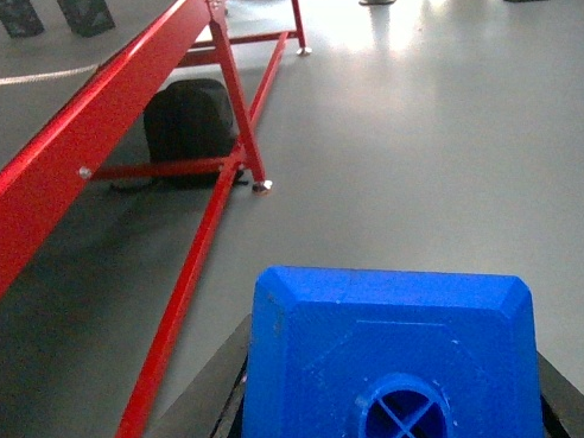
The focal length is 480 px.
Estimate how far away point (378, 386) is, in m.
0.064
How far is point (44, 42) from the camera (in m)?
1.070
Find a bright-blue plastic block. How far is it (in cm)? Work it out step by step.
Position in the image: (391, 378)
Edges: (248, 376), (537, 376)
Size in pixels = 537 - 248 = 289 px
True size ≈ 4.1 cm
Distance from the camera = focal length × true size / size in pixels = 480 × 4.1 / 289 = 6.8 cm
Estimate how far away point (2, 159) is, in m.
0.669
